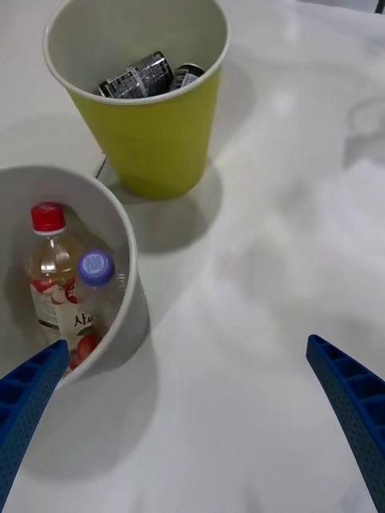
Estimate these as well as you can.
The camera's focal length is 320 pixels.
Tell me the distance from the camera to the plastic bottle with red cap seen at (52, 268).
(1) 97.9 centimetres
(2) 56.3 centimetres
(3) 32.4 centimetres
3
